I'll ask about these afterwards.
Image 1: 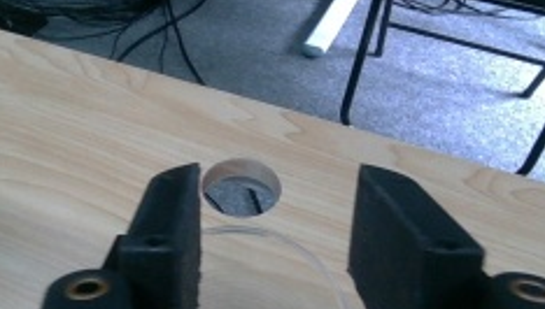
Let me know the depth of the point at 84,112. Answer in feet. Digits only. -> 1.2
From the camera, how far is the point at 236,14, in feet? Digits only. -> 5.5
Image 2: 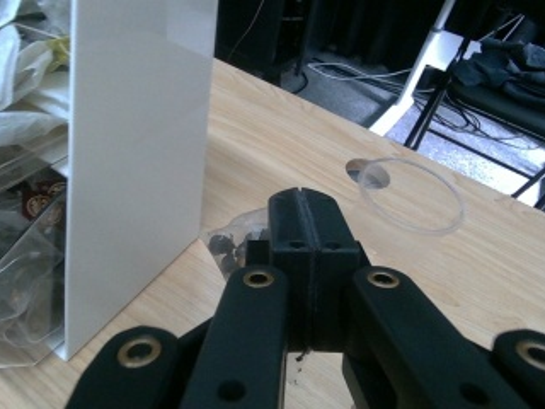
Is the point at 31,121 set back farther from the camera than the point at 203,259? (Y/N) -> N.
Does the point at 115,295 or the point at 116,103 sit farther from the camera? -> point at 115,295
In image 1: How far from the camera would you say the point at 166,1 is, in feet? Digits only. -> 5.5
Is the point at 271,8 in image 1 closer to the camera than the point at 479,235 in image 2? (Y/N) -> N.
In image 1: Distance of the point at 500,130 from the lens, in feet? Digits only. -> 4.4
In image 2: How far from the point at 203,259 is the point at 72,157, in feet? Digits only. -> 0.5
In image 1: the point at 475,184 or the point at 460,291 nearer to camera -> point at 460,291
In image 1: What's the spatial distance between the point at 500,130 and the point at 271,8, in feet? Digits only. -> 2.7
